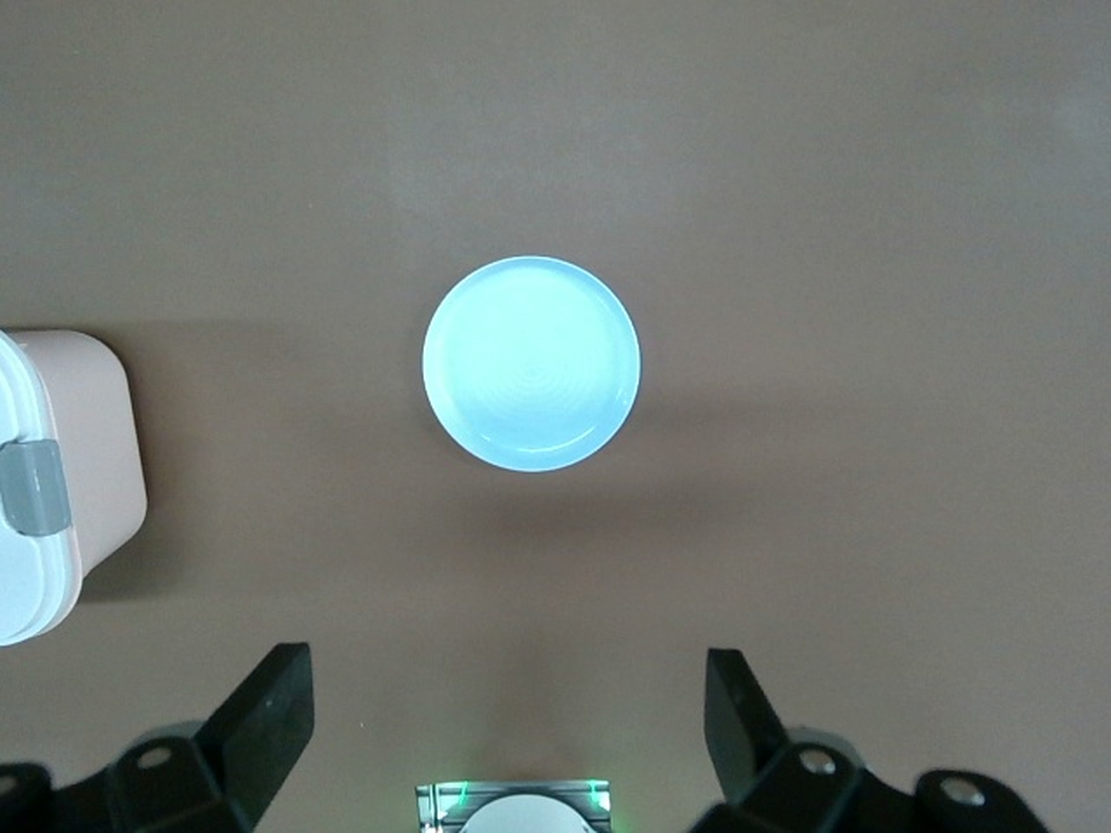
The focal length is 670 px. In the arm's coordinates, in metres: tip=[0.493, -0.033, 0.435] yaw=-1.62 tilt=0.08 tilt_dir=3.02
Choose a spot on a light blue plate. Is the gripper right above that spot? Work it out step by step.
Light blue plate: pixel (532, 363)
Going straight down, the gripper lands at: (545, 392)
Gap right in the image ≈ -0.012 m
Gap up in the image ≈ 0.025 m
Image right, in the arm's axes = (cos(yaw), sin(yaw)) = (cos(-1.62), sin(-1.62)) = (-0.049, -0.999)
Image up, in the arm's axes = (-sin(yaw), cos(yaw)) = (0.999, -0.049)
Move = gap right × image right + gap up × image up = -0.012 × (-0.049, -0.999) + 0.025 × (0.999, -0.049) = (0.026, 0.011) m
Target = tip + move = (0.493, -0.033) + (0.026, 0.011) = (0.519, -0.022) m
Length of the move = √(0.026² + 0.011²) = 0.028 m
Lined up (within 0.02 m)? 0.028 ≥ 0.02, so no
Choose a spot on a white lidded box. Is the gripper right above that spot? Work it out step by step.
White lidded box: pixel (54, 486)
Going straight down, the gripper lands at: (545, 392)
Gap right in the image ≈ -0.333 m
Gap up in the image ≈ -0.038 m
Image right, in the arm's axes = (cos(yaw), sin(yaw)) = (cos(-1.62), sin(-1.62)) = (-0.049, -0.999)
Image up, in the arm's axes = (-sin(yaw), cos(yaw)) = (0.999, -0.049)
Move = gap right × image right + gap up × image up = -0.333 × (-0.049, -0.999) + (-0.038) × (0.999, -0.049) = (-0.022, 0.335) m
Target = tip + move = (0.493, -0.033) + (-0.022, 0.335) = (0.471, 0.302) m
Length of the move = √((-0.022)² + 0.335²) = 0.336 m
Lined up (within 0.02 m)? 0.336 ≥ 0.02, so no
